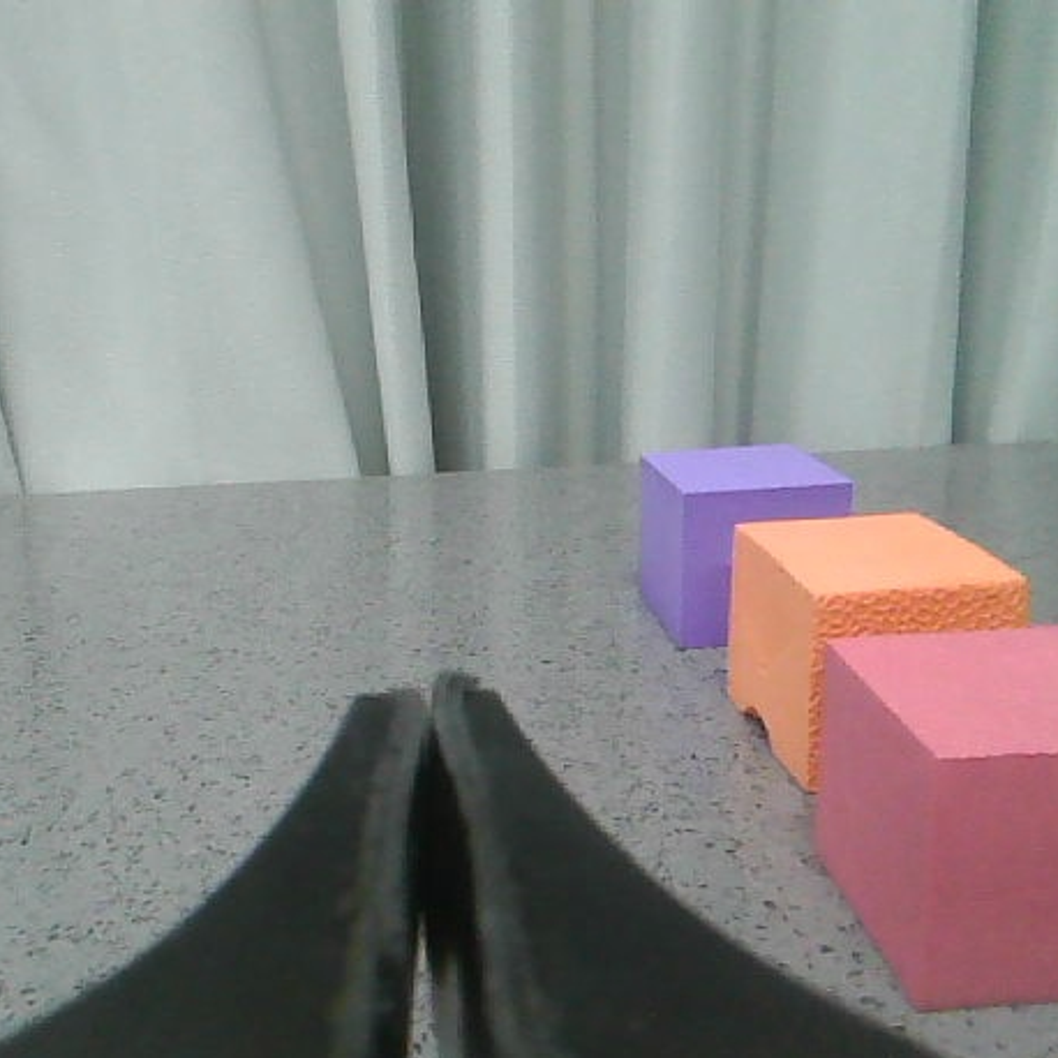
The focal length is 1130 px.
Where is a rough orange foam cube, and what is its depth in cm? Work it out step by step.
Pixel: (853, 576)
Endpoints: (730, 693), (944, 528)
Size in pixels = √((944 − 730)² + (693 − 528)²) = 270 px
Actual size ≈ 8.2 cm
Distance from the camera = focal length × actual size ÷ size in pixels = 1130 × 8.2 ÷ 270 = 34.3 cm
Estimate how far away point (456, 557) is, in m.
0.524
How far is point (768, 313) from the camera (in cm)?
68.5
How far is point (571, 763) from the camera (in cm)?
33.7
